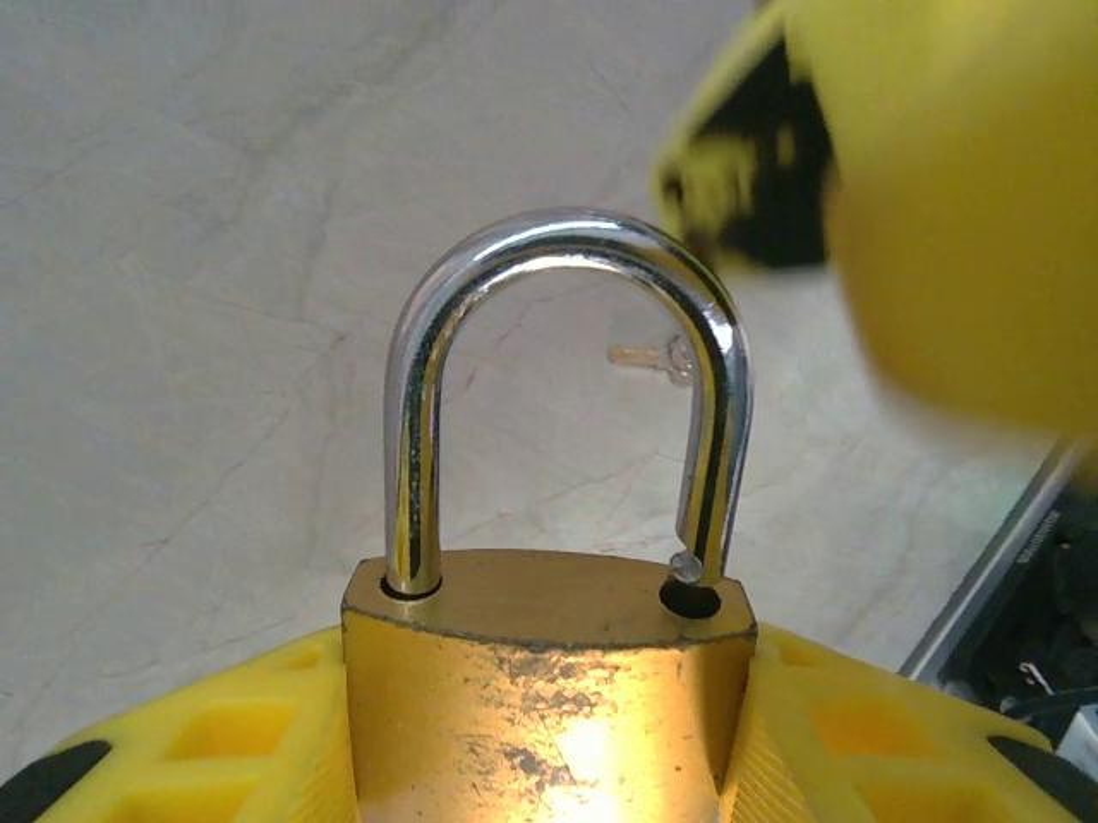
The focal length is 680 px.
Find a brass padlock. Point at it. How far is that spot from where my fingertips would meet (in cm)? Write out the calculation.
Where the fingertips would meet: pixel (544, 668), depth ≈ 9.3 cm
Brass padlock: pixel (527, 684), depth ≈ 7.1 cm
Ahead = object depth − fingertip depth = 7.1 − 9.3 = -2.2 cm
Right of the fingertips ≈ -0.2 cm
Down from the fingertips ≈ -0.6 cm
Total distance = √(ahead² + right² + down²) = √((-2.2)² + (-0.2)² + (-0.6)²) = 2.3 cm
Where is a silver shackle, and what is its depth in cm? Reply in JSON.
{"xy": [601, 244], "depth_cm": 6.7}
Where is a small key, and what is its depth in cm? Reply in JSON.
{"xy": [664, 359], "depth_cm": 31.3}
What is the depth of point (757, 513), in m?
0.313
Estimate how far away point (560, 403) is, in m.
0.290
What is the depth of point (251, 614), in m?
0.234
